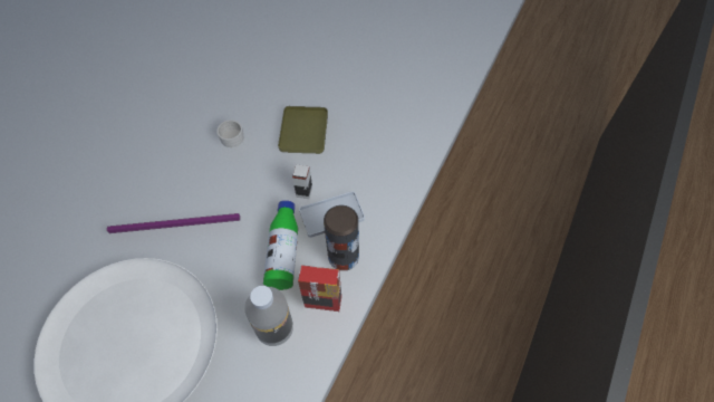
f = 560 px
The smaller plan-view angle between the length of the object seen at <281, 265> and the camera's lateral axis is 88°.
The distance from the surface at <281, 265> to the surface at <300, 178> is 156 millimetres.
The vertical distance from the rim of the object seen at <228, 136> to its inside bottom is 24 millimetres.
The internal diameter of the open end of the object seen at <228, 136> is 42 millimetres.
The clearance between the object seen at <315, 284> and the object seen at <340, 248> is 44 millimetres.
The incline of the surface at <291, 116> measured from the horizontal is 1°.
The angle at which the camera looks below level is 59°.
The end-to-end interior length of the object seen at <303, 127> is 104 millimetres.
